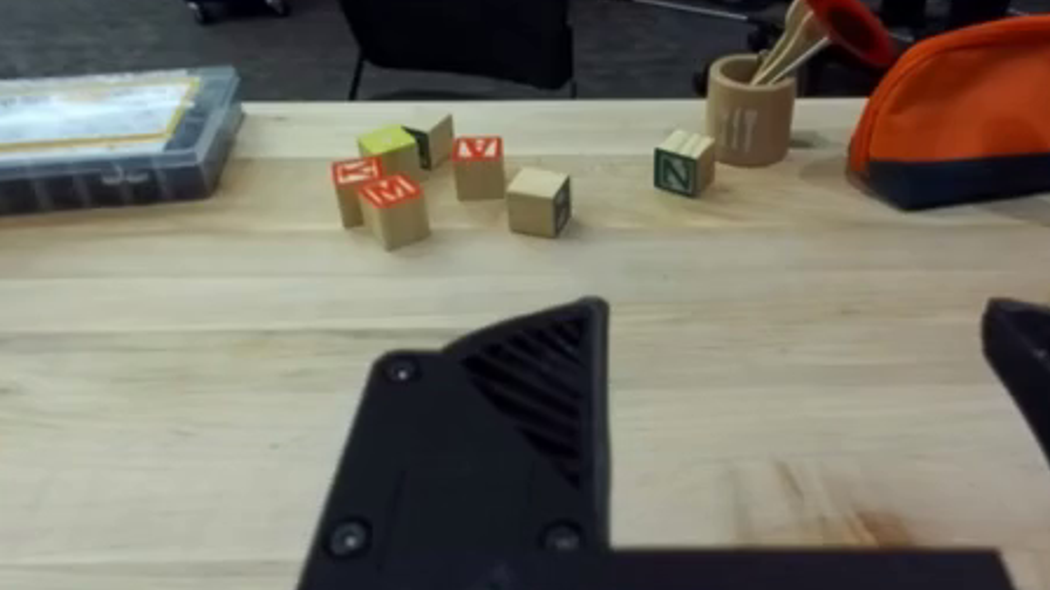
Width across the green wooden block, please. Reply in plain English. Best guess: 0.039 m.
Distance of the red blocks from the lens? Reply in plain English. About 0.507 m.
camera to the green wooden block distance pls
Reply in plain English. 0.542 m or so.
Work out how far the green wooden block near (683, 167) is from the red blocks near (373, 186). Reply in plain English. Best guess: 0.191 m.
